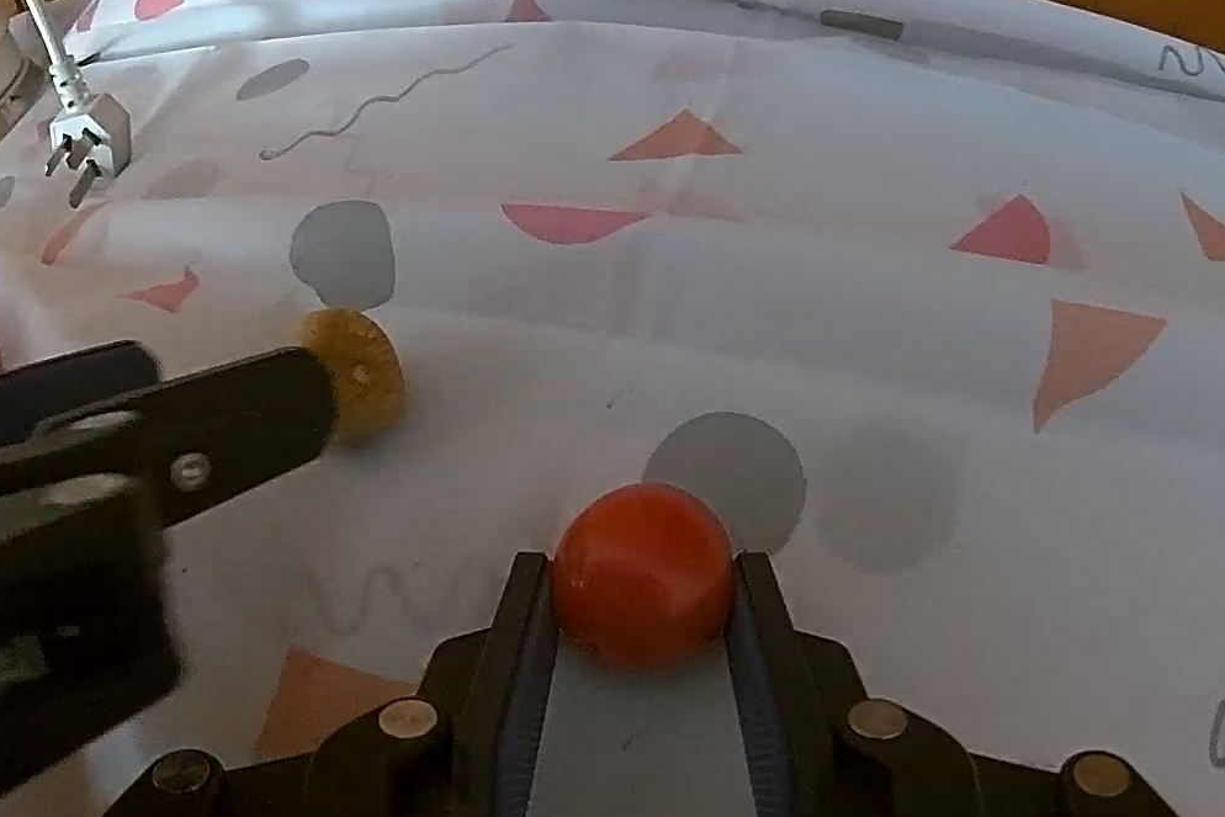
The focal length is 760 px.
Input: Would you say the red tomato-like fruit near (645, 560) is wider than 0.01 metres?
[A] Yes
[B] No
Output: [A]
Input: Where along the depth axis is the red tomato-like fruit near (645, 560), counting from the camera?
[A] 0.11 metres
[B] 0.19 metres
Output: [A]
